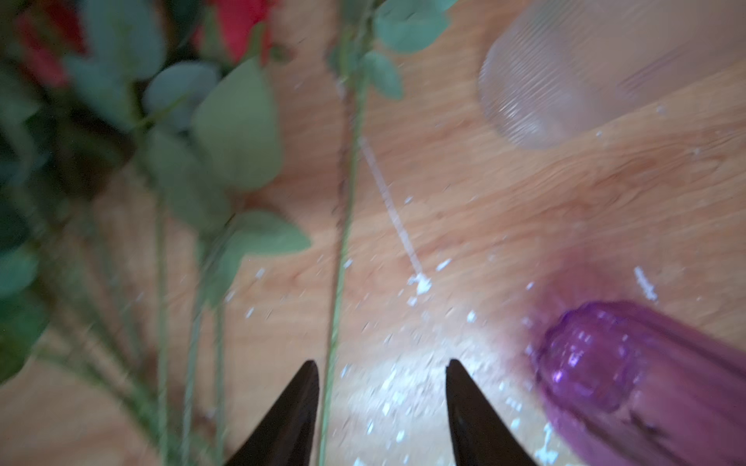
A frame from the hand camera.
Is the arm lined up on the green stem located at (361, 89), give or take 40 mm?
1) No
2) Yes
1)
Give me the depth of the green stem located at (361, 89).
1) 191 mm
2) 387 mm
1)
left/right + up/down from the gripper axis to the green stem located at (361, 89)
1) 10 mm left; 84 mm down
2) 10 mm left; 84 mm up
2)
